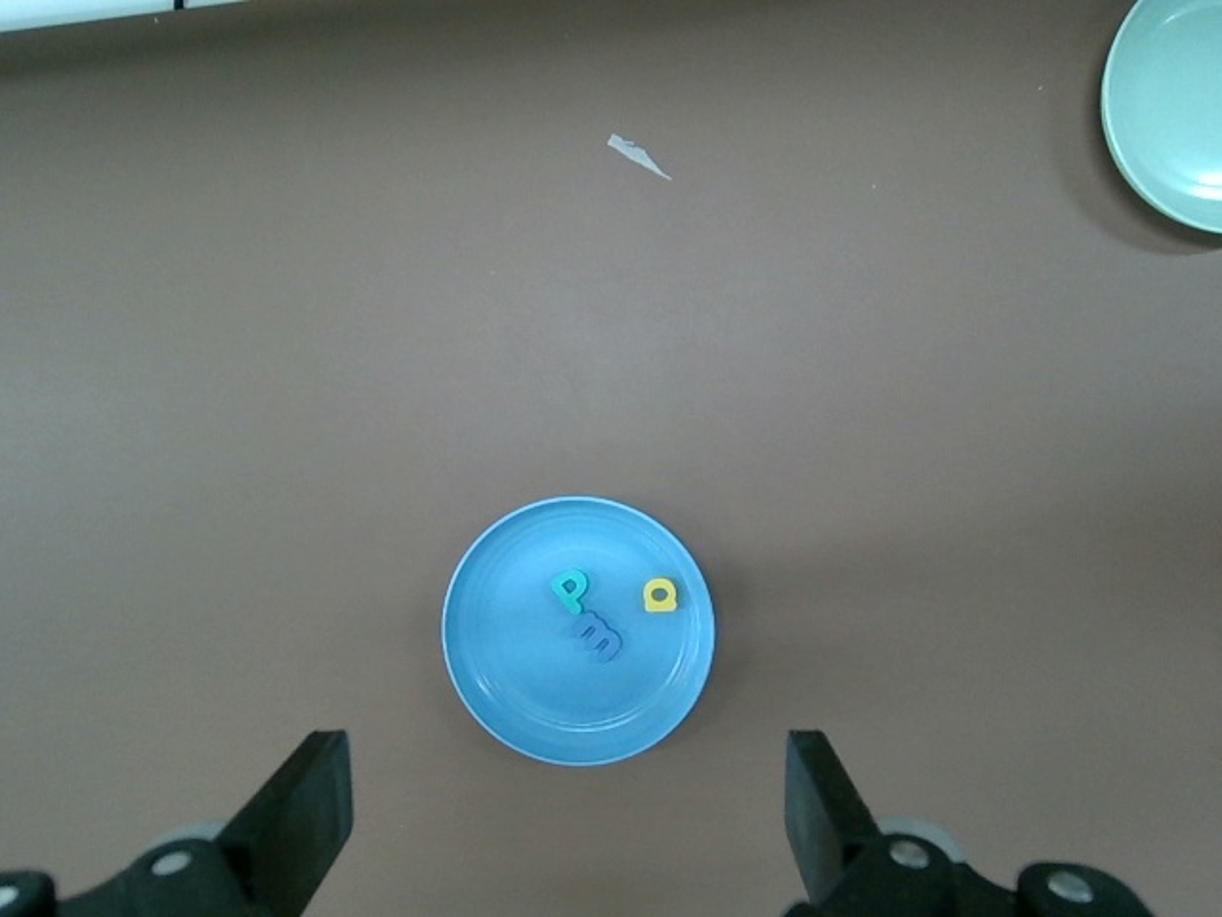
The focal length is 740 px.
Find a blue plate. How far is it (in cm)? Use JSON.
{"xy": [579, 677], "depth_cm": 55.4}
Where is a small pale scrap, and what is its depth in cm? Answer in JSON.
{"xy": [617, 142], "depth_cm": 54.6}
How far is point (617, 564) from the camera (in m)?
0.551
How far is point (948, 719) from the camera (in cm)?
55.1
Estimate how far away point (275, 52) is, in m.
0.552
